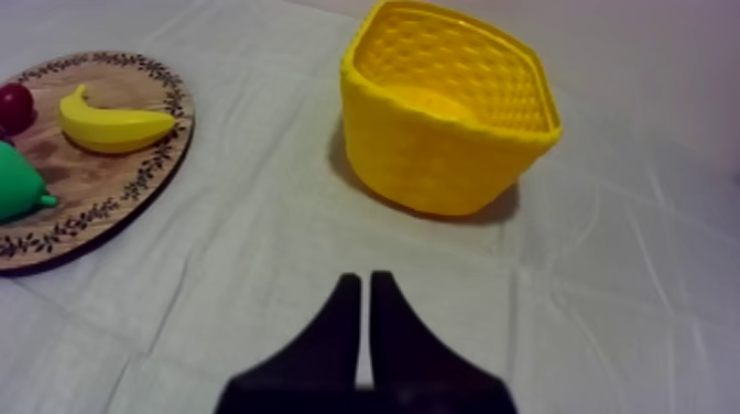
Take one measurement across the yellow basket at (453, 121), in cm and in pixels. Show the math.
True size ≈ 15.6 cm
Edges: (343, 64), (534, 159)
Size in the image = √((534 - 343)² + (159 - 64)²) = 213 px
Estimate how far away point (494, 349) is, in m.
0.292
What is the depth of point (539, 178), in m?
0.437
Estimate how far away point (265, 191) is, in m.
0.338
